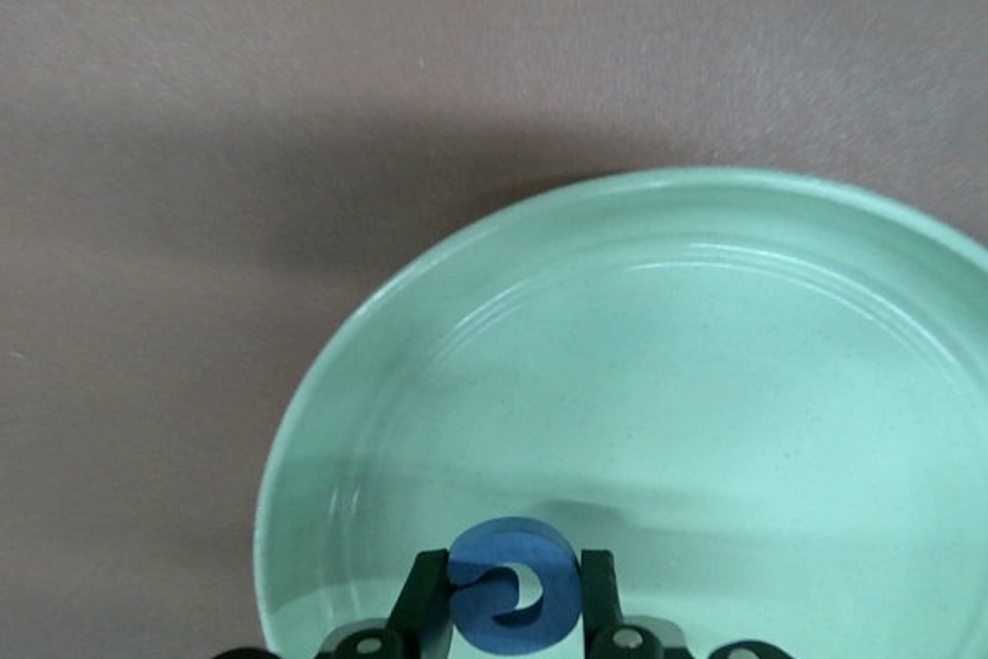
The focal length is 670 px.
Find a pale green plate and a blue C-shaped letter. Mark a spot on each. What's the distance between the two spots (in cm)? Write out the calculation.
Pale green plate: at (779, 410), depth ≈ 15.9 cm
Blue C-shaped letter: at (514, 583), depth ≈ 15.0 cm
Gap across the image ≈ 7.3 cm
Depth gap = 15.9 − 15.0 = 0.9 cm
Straight-line distance = √(gap across the image² + depth gap²) = √(7.3² + 0.9²) = 7.4 cm
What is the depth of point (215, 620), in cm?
19.2
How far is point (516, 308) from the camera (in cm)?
15.6
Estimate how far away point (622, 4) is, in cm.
14.2
